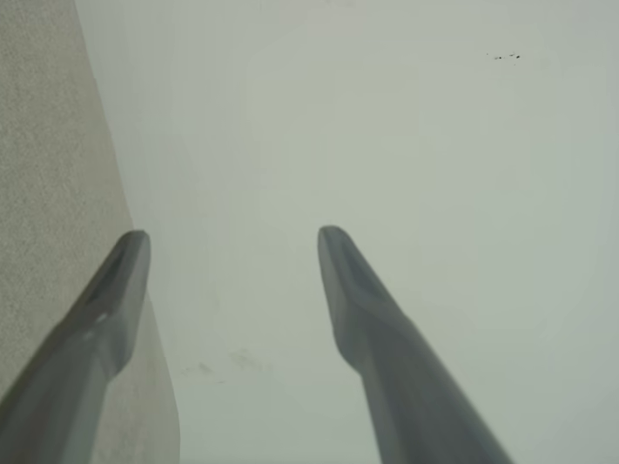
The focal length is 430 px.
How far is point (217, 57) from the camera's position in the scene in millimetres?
556

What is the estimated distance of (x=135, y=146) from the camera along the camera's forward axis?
24.17 inches

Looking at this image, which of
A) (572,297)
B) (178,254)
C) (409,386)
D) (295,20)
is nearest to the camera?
(409,386)

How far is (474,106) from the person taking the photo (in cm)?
65.1

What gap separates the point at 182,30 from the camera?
530mm

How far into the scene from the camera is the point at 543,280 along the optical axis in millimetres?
883

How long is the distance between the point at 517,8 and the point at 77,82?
0.554 metres

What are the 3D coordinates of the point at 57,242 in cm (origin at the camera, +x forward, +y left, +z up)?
(26.3, 16.7, -0.7)

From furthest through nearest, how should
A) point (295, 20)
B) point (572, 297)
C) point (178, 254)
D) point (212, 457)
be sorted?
point (212, 457), point (572, 297), point (178, 254), point (295, 20)

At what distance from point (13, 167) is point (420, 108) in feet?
1.822

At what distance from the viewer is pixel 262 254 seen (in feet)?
2.519

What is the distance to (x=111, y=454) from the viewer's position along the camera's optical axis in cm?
34.1

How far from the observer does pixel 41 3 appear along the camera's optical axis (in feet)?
0.825

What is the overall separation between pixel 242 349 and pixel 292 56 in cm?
61.0

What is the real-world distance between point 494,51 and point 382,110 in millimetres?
166

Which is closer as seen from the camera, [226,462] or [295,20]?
[295,20]

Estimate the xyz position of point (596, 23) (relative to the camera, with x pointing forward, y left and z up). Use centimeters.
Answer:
(59.7, -38.8, 28.2)

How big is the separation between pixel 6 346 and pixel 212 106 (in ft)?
1.498

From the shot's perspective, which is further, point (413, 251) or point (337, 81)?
point (413, 251)

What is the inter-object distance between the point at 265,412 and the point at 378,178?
2.206 ft

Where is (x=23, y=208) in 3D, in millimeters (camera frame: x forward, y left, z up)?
(225, 164, 13)

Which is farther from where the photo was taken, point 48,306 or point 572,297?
point 572,297

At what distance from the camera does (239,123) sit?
615 millimetres
